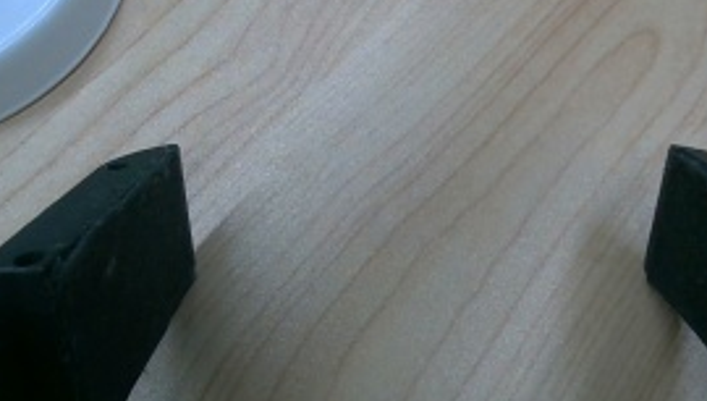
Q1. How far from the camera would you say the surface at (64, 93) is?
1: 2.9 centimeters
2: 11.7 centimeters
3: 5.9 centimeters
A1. 2: 11.7 centimeters

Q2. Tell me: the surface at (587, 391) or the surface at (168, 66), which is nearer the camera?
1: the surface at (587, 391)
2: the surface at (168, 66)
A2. 1: the surface at (587, 391)

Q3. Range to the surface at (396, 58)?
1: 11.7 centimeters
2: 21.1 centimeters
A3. 1: 11.7 centimeters

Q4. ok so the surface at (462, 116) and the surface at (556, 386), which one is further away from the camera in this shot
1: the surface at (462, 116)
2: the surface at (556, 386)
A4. 1: the surface at (462, 116)

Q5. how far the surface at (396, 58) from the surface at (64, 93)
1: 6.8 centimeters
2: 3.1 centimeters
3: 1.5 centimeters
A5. 1: 6.8 centimeters

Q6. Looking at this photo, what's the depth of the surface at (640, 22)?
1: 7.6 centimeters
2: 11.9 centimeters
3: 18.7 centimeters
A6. 2: 11.9 centimeters

